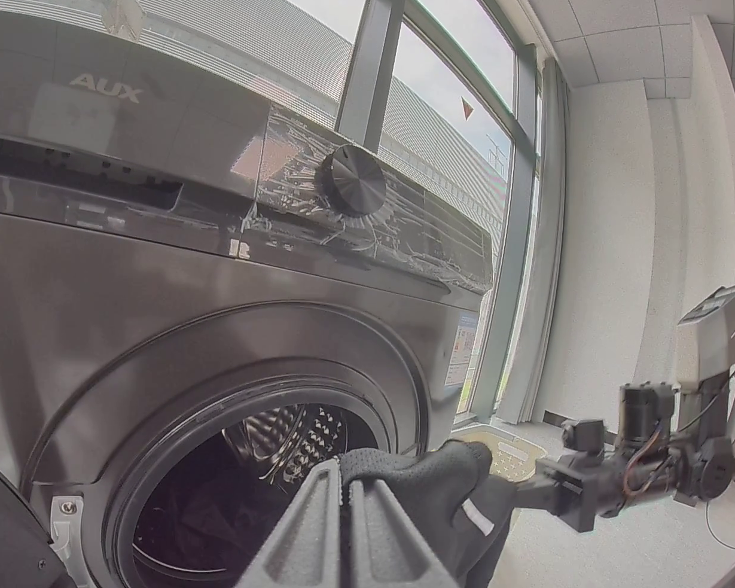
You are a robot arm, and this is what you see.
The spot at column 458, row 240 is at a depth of 0.4m.
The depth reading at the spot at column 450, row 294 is 0.4m.
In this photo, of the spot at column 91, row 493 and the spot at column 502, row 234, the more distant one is the spot at column 502, row 234.
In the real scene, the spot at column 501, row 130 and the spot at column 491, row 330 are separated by 1.3m, point to point.
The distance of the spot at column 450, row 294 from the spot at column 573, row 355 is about 2.3m.
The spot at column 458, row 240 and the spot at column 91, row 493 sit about 0.4m from each other.
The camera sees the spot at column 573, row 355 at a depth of 2.1m.
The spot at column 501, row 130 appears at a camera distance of 1.9m.
